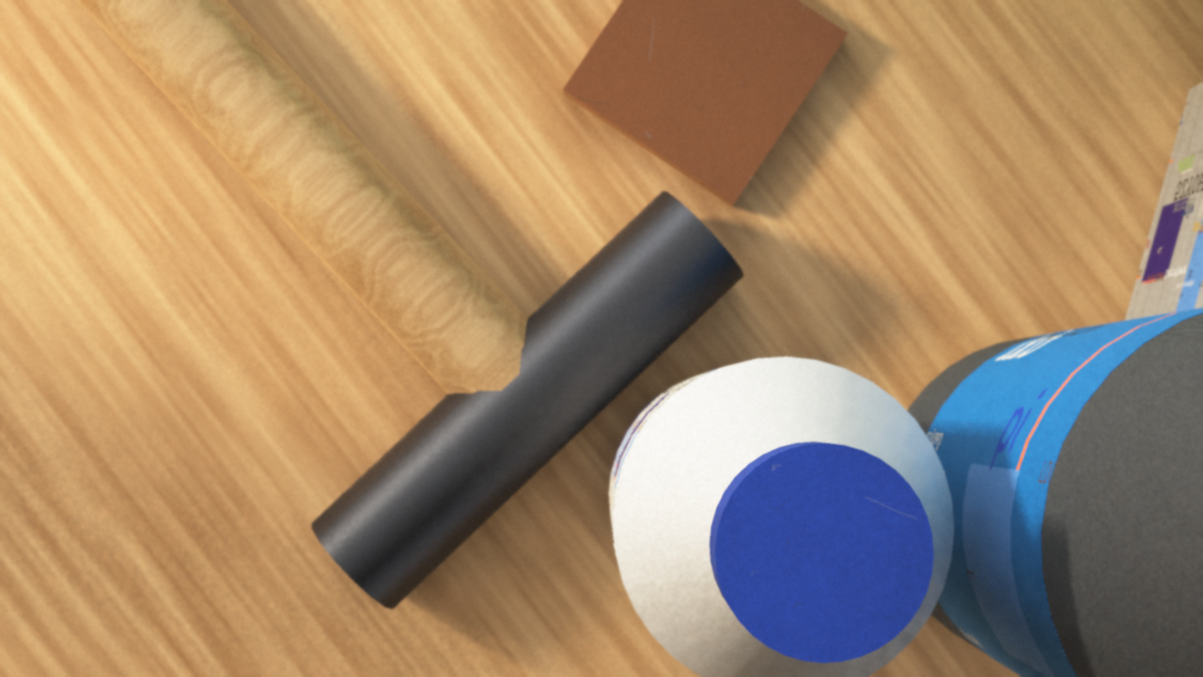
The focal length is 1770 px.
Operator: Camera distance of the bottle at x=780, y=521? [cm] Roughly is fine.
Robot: 24cm.
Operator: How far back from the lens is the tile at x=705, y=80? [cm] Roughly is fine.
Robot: 41cm.
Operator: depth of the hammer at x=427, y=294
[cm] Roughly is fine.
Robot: 39cm.
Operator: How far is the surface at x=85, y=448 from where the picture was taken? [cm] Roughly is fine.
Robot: 42cm.
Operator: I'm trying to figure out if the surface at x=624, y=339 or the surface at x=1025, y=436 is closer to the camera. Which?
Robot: The surface at x=1025, y=436.
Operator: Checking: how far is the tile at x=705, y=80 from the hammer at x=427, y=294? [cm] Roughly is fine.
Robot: 8cm.
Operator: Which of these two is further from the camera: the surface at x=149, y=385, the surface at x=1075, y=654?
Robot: The surface at x=149, y=385.
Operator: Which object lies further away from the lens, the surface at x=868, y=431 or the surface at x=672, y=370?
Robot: The surface at x=672, y=370.
